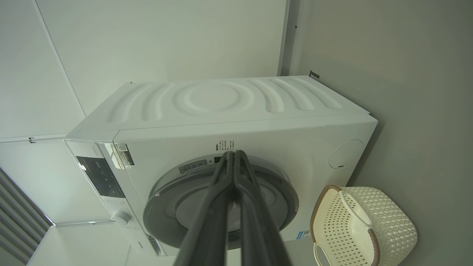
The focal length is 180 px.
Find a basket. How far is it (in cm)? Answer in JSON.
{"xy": [391, 222], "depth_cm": 41.8}
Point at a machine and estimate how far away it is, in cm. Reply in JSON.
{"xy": [259, 144], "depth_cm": 46.1}
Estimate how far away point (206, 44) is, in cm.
89.7
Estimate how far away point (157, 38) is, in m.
0.86
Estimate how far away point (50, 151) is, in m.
1.04
